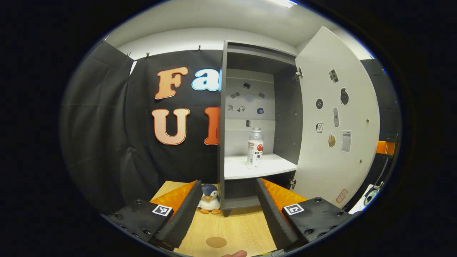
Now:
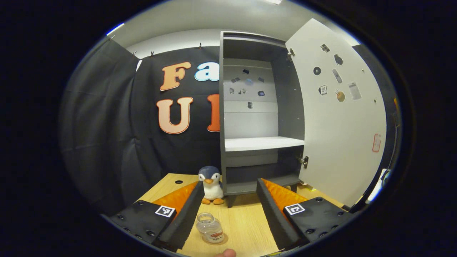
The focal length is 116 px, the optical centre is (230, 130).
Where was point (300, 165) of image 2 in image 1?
[290, 185]
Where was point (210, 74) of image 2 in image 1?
[208, 83]
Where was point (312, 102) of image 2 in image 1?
[311, 134]
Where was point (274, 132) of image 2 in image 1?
[269, 150]
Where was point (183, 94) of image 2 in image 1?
[179, 104]
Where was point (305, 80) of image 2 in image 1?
[307, 110]
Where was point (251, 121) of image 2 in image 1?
[248, 140]
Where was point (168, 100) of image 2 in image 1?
[163, 110]
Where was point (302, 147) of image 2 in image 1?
[294, 171]
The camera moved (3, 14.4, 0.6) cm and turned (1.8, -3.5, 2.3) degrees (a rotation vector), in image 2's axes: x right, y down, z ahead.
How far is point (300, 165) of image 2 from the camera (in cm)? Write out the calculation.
In image 1: (290, 185)
Lens distortion: too large to triangulate
Depth by eye: about 45.0 cm
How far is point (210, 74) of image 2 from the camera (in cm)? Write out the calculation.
In image 1: (208, 83)
Lens distortion: too large to triangulate
Depth by eye: about 87.9 cm
